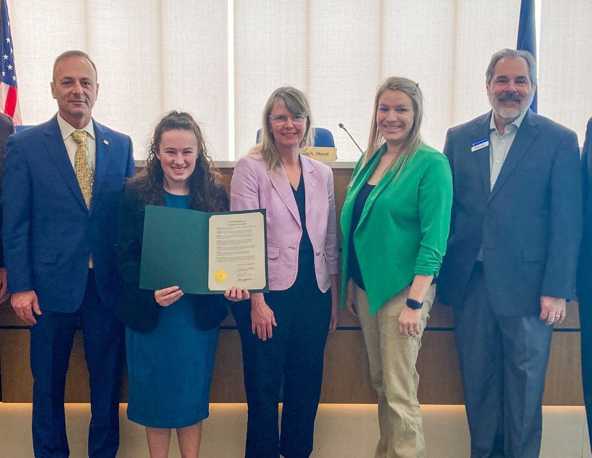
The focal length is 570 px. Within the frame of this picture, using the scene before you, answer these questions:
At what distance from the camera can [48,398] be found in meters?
2.08

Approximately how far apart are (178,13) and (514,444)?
368 cm

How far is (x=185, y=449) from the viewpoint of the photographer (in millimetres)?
2129

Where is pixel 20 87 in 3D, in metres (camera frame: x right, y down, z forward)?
(-2.11, -1.08, 4.42)

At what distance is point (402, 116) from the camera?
78.8 inches

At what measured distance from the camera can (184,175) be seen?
200cm

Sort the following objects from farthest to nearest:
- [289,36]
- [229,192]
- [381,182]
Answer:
[289,36] > [229,192] > [381,182]

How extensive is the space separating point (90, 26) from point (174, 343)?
3251mm

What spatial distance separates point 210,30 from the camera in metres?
4.35

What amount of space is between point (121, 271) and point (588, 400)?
1.86 meters

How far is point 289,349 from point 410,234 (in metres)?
0.60

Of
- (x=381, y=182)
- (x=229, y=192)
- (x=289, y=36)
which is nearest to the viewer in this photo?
(x=381, y=182)

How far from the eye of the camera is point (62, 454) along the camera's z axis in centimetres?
215

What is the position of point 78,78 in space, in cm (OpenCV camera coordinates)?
(-77, -53, 205)

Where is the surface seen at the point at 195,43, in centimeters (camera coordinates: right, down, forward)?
(-76, -139, 436)

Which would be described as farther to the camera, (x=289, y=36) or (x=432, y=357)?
(x=289, y=36)

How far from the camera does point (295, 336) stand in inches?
81.3

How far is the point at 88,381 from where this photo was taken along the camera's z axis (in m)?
2.43

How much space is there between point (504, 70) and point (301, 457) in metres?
1.62

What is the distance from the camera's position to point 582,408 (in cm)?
255

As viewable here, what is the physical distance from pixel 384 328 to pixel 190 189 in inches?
33.6

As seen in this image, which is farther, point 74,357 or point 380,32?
point 380,32
